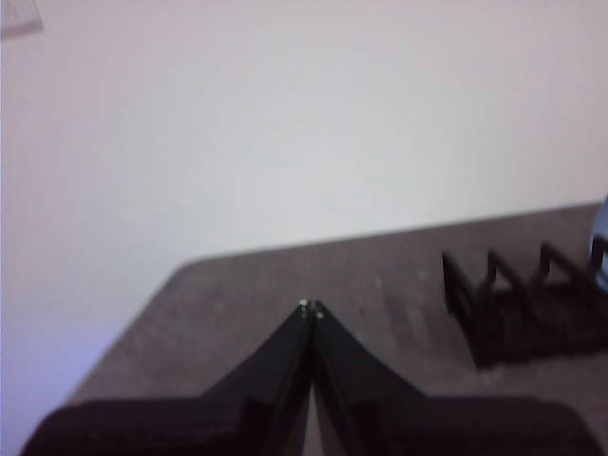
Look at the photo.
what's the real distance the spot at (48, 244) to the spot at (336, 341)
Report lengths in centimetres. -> 88.4 centimeters
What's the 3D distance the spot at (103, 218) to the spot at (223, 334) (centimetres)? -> 39.6 centimeters
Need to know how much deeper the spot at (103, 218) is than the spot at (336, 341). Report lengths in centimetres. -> 70.9 centimeters
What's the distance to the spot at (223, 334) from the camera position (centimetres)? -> 57.4 centimeters
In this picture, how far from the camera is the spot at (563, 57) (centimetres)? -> 71.8 centimeters
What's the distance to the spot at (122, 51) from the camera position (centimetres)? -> 71.9 centimeters
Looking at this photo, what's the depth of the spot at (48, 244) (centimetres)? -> 82.8 centimeters
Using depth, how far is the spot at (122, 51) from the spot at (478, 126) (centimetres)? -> 61.7 centimeters
